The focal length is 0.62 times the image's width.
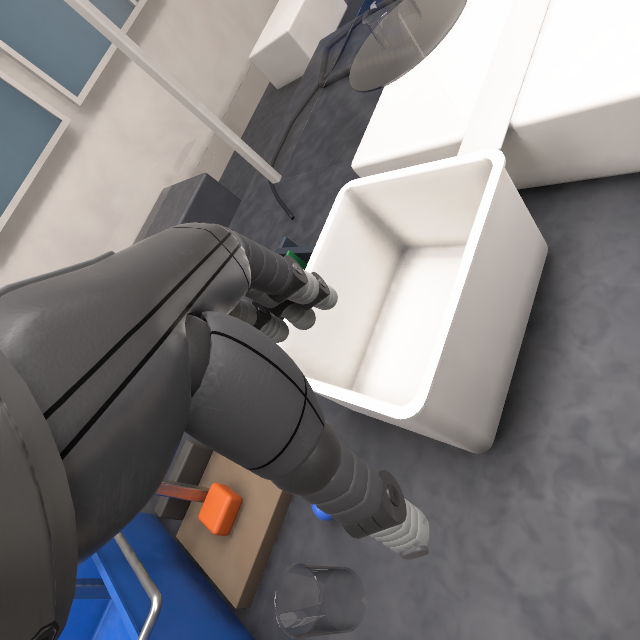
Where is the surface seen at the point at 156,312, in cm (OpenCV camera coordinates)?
(-2.8, -0.1, 6.9)

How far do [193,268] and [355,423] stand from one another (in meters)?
0.578

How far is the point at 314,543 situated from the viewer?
0.590m

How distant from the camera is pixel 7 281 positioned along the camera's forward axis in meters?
2.044

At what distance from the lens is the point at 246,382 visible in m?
0.077

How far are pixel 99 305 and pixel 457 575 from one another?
0.518 meters

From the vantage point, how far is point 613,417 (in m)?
0.420

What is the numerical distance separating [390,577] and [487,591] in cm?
11.9

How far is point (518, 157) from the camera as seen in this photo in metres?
0.554

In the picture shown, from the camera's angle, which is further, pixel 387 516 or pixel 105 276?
pixel 387 516

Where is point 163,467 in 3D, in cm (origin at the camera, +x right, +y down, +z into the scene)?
(-2.6, 2.4, 6.7)

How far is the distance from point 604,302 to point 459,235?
0.210 meters

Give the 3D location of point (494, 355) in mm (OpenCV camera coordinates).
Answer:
(198, 40, 462)

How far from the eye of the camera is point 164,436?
0.213 feet

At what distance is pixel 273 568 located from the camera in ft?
2.029

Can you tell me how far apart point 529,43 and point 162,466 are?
690 millimetres

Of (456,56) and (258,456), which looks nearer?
(258,456)

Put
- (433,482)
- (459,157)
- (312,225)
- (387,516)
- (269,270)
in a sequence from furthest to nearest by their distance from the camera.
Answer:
(312,225) → (433,482) → (459,157) → (269,270) → (387,516)

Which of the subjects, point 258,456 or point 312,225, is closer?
point 258,456

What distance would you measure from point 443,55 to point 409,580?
77.6 centimetres

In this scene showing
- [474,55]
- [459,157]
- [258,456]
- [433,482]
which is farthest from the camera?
[474,55]

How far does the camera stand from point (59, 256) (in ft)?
7.157

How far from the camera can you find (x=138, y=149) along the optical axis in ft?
7.856
